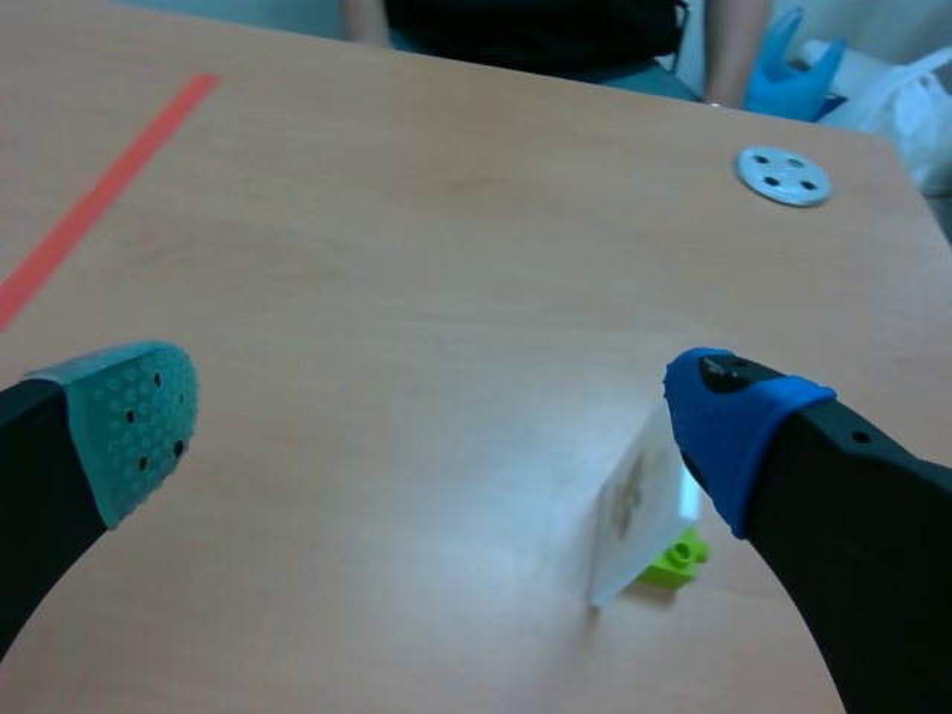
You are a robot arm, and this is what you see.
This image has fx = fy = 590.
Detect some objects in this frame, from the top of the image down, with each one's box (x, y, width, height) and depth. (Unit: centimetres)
1. blue plastic object: [744, 7, 102, 115], 135.7 cm
2. red tape strip: [0, 74, 219, 258], 32.6 cm
3. grey round disc: [735, 146, 97, 61], 47.1 cm
4. blue plastic object: [663, 348, 173, 190], 9.4 cm
5. white card: [589, 403, 112, 204], 21.3 cm
6. green toy block: [637, 527, 73, 62], 25.0 cm

